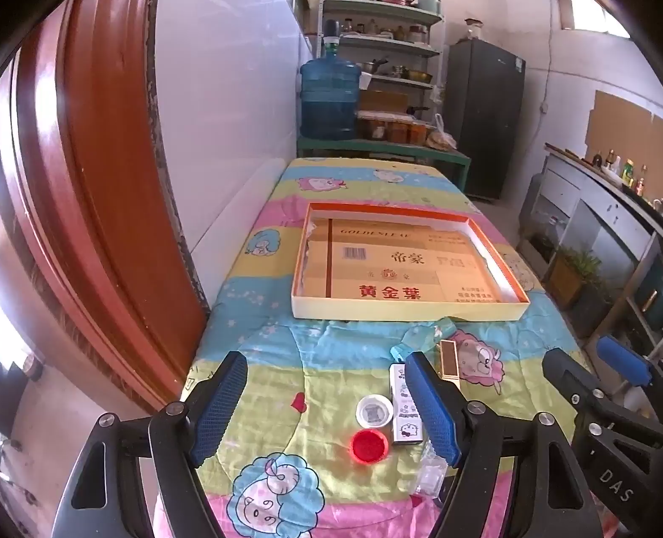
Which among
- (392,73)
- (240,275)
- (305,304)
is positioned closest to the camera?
(305,304)

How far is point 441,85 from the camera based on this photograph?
5.390ft

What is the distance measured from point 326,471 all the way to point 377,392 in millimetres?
87

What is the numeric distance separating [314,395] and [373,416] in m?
0.06

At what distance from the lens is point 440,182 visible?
70.5 centimetres

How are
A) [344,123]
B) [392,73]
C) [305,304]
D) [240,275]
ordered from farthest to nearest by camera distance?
[392,73] > [344,123] > [240,275] > [305,304]

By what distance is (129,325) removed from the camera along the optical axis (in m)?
0.17

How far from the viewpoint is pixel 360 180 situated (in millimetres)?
651

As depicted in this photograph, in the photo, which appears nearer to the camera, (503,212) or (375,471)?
(375,471)

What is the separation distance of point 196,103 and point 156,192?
0.372 ft

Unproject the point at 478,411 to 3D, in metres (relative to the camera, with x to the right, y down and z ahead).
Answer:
(0.048, 0.045, 0.065)

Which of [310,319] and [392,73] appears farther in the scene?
[392,73]

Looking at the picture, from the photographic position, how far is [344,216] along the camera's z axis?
45.3cm

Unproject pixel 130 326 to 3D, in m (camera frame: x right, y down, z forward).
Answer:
(-0.172, 0.046, 0.171)

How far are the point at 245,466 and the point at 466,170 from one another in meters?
1.35

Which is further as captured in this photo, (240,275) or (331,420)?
(240,275)

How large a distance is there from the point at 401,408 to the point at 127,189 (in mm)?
280

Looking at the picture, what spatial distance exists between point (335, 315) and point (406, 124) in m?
1.13

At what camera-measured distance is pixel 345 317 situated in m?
0.28

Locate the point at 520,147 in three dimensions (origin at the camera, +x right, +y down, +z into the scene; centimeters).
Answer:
(174.7, -116.2, 176.4)

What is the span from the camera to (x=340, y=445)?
0.18 metres

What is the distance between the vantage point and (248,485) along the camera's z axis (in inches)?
5.57

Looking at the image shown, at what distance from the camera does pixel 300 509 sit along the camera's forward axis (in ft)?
0.43
